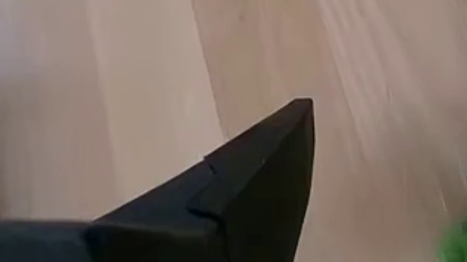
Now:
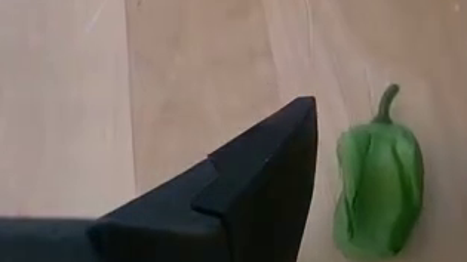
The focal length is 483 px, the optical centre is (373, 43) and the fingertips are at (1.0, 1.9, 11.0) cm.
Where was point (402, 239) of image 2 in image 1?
out of view
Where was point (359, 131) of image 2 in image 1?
[456, 249]
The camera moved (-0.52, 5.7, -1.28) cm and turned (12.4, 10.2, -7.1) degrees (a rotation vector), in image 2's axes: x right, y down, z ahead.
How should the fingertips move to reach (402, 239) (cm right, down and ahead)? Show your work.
In image 1: out of view, so can't triangulate
Depth ≈ 12.2 cm
Right of the camera = (x - centre x) · depth / focal length = (402 - 373) · 12.2 / 483 = 0.7 cm
Down from the camera = (y - centre y) · depth / focal length = (239 - 43) · 12.2 / 483 = 5.0 cm
From the fingertips = (right, down, depth) - fingertips = (0.7, 5.0, 12.2) - (1.0, 1.9, 11.0) = (-0.3, 3.1, 1.2) cm
Between the fingers? no
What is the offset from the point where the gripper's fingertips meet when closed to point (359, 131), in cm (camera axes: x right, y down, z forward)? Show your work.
In image 1: (456, 249)
Lens distortion: small
Corrected for the turn = (456, 249) rotated by (-12.4, -10.2, 7.1) degrees = (338, 389)
Shift in y = 389 - 131 = 258 px
Pixels from centre = 389 - 43 = 346 px
Depth = (focal length · move down - pixels from centre · move ahead) / shift = (483 · 5.7 - 346 · (-1.28)) / 258 = (2753.1 - (-442.88)) / 258 = 3195.98 / 258 = 12.4 cm
Right of the camera = (x - centre x) · depth / focal length = (359 - 373) · 12.4 / 483 = -0.4 cm
Down from the camera = (y - centre y) · depth / focal length = (131 - 43) · 12.4 / 483 = 2.3 cm
From the fingertips = (right, down, depth) - fingertips = (-0.4, 2.3, 12.4) - (1.0, 1.9, 11.0) = (-1.4, 0.4, 1.4) cm
Between the fingers? maybe
